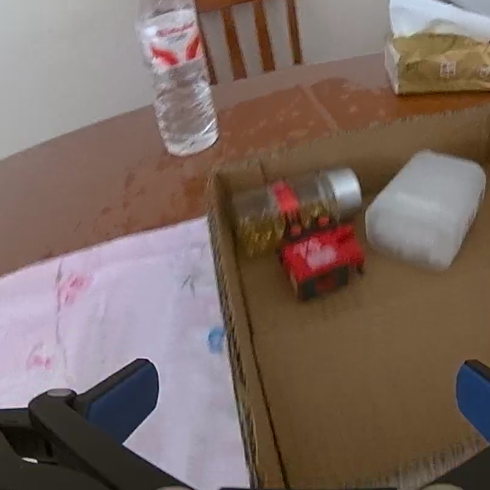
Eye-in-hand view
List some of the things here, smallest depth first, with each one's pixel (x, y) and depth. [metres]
- red toy car: [323, 261]; 0.288 m
- white plastic container: [423, 216]; 0.290 m
- glass spice jar: [264, 216]; 0.311 m

